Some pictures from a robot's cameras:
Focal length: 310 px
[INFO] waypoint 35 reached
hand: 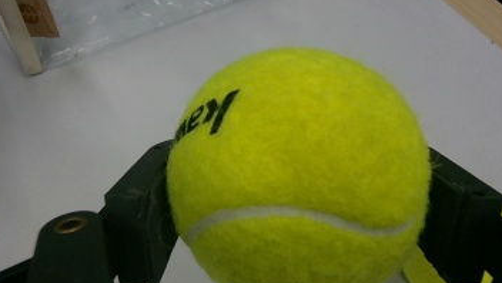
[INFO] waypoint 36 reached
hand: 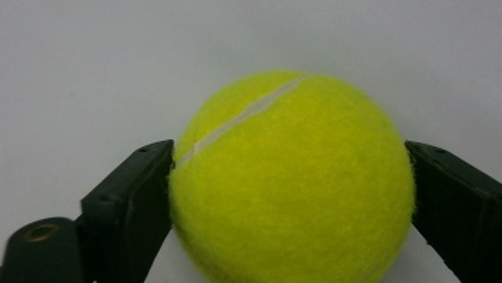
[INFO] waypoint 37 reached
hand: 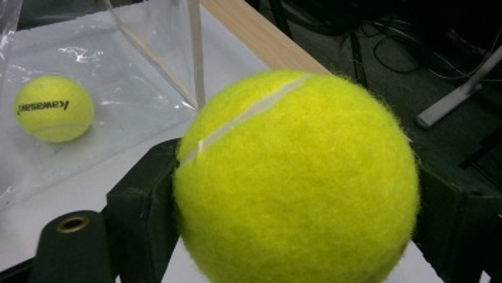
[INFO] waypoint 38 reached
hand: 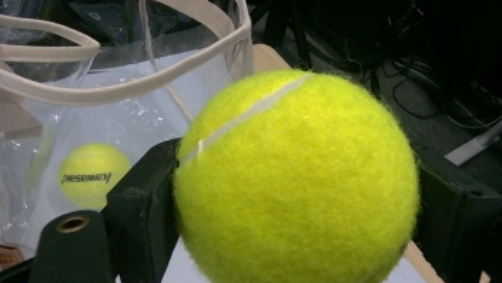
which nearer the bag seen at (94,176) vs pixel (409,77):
the bag seen at (94,176)
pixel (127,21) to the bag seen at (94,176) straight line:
18.8 cm
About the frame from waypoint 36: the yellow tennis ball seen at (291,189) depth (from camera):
6.5 cm
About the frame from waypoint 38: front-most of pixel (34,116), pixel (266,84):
pixel (266,84)
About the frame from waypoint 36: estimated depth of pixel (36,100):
14.5 cm
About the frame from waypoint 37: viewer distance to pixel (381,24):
169.4 cm
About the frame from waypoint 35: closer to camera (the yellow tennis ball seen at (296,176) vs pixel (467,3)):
the yellow tennis ball seen at (296,176)
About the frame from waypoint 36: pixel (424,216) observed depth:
8.4 cm
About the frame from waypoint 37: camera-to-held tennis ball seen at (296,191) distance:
6.6 cm
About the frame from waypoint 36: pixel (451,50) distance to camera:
14.0 cm
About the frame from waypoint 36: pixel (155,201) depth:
7.8 cm
